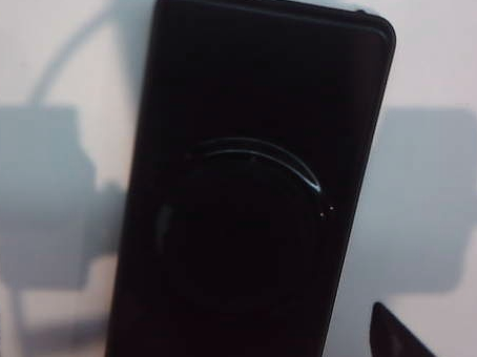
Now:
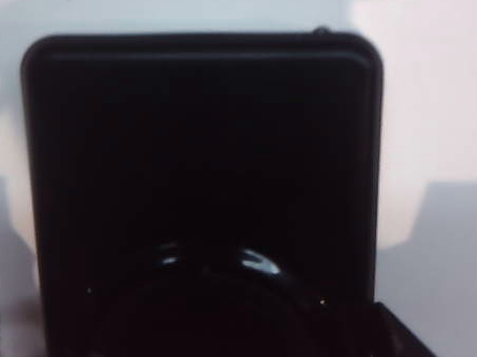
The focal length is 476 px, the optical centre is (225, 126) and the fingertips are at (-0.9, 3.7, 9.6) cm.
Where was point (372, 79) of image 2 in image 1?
[387, 50]
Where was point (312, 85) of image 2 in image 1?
[349, 47]
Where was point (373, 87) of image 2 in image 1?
[387, 56]
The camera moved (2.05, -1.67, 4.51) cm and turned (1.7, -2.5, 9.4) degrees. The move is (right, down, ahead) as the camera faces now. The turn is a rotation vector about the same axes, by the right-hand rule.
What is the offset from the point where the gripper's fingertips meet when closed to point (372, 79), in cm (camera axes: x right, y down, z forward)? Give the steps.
Match in image 1: (387, 50)
Lens distortion: small
With the camera's turn undone = (387, 50) rotated by (-1.7, 2.5, -9.4) degrees = (396, 36)
Parallax in y = 36 - 79 = -43 px
Pixels from centre = 36 - 126 = -90 px
Depth = (focal length * move down - pixels from centre * move ahead) / parallax = (476 * (-1.67) - (-90) * 4.51) / (-43) = (-794.92 - (-405.9)) / (-43) = -389.02 / (-43) = 9.0 cm
Right of the camera = (x - centre x) * depth / focal length = (372 - 225) * 9.0 / 476 = 2.8 cm
Down from the camera = (y - centre y) * depth / focal length = (79 - 126) * 9.0 / 476 = -0.9 cm
Offset = (right, down, depth) - fingertips = (2.8, -0.9, 9.0) - (-0.9, 3.7, 9.6) = (3.7, -4.6, -0.6) cm
Between the fingers? no
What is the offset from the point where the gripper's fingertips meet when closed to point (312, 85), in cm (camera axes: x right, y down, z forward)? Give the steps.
Match in image 1: (349, 47)
Lens distortion: small
With the camera's turn undone = (349, 47) rotated by (-1.7, 2.5, -9.4) degrees = (357, 40)
Parallax in x = 357 - 312 = 45 px
Pixels from centre = 357 - 225 = 132 px
Depth = (focal length * move right - pixels from centre * move ahead) / parallax = (476 * 2.05 - 132 * 4.51) / 45 = (975.8 - 595.32) / 45 = 380.48 / 45 = 8.5 cm
Right of the camera = (x - centre x) * depth / focal length = (312 - 225) * 8.5 / 476 = 1.6 cm
Down from the camera = (y - centre y) * depth / focal length = (85 - 126) * 8.5 / 476 = -0.7 cm
Offset = (right, down, depth) - fingertips = (1.6, -0.7, 8.5) - (-0.9, 3.7, 9.6) = (2.5, -4.4, -1.1) cm
Between the fingers? no
